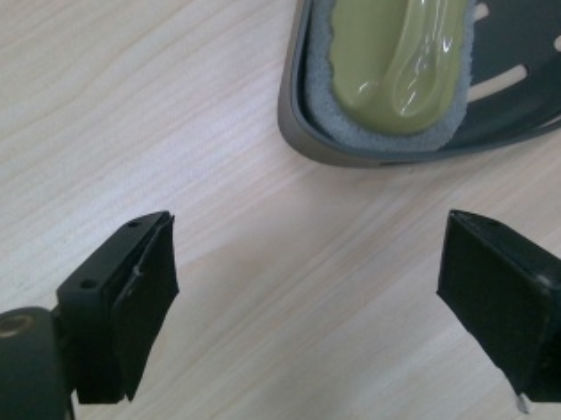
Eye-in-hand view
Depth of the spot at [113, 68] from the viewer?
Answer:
18.7 centimetres.
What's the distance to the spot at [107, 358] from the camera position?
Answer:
6.7 centimetres.
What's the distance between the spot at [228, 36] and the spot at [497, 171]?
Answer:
16.2 centimetres.
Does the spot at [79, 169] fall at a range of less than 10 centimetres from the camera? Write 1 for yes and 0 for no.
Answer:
0
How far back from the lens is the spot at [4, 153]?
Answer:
18.0 centimetres.
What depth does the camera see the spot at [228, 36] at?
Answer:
19.5 centimetres.
